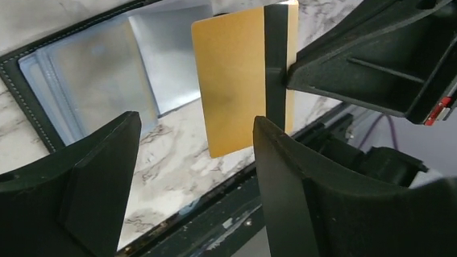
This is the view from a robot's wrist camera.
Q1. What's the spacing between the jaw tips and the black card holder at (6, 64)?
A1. 11.9 cm

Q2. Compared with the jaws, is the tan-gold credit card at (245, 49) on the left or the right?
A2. Right

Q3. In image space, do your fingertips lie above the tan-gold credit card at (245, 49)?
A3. No

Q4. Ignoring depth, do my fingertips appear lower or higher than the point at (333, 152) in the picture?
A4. Higher

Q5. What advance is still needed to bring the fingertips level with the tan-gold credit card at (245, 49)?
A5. 3.2 cm

